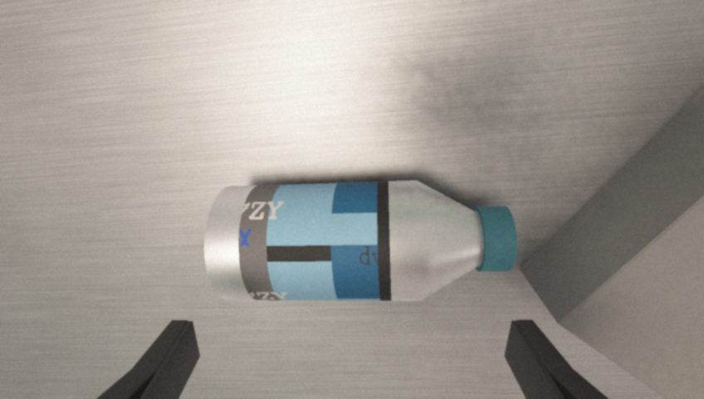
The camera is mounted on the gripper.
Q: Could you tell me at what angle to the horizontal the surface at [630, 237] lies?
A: 90 deg
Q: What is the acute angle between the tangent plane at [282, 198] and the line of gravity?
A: 23 deg
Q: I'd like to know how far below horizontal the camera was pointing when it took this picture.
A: 71 deg
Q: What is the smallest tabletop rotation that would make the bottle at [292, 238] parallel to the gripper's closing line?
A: 3 deg
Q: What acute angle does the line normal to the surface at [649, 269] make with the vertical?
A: 0 deg
